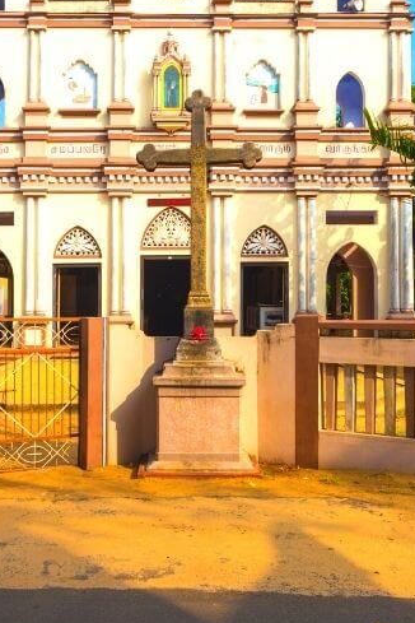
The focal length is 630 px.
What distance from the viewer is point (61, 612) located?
12.2ft

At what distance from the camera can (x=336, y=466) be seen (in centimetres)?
770

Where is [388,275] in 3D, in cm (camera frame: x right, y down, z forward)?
(477, -98, 1728)

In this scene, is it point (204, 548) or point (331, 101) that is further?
point (331, 101)

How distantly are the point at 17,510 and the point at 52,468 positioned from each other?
6.13 ft

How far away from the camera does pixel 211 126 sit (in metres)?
16.6

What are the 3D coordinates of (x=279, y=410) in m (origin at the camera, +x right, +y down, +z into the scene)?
(0.86, 1.20, 7.98)

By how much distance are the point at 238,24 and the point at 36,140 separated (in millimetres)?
6382

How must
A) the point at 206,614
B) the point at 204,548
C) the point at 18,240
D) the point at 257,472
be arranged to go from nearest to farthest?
the point at 206,614 → the point at 204,548 → the point at 257,472 → the point at 18,240

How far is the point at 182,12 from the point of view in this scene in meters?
16.8

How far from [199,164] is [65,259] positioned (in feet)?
29.7

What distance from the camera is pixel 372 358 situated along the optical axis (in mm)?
7619

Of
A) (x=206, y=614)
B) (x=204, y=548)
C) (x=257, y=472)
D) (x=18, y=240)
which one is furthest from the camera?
(x=18, y=240)

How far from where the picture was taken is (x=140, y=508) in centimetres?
567

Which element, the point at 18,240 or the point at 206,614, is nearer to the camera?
the point at 206,614

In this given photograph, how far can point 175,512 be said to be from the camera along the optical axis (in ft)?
18.3

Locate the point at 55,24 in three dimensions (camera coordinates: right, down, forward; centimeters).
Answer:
(-414, -781, 1649)

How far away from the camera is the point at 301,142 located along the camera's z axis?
1685 centimetres

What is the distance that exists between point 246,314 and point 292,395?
33.8 ft

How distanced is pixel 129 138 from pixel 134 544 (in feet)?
43.7

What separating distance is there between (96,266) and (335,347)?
10304 millimetres

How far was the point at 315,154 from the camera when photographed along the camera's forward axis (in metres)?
16.9

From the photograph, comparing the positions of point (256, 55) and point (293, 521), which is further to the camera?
point (256, 55)
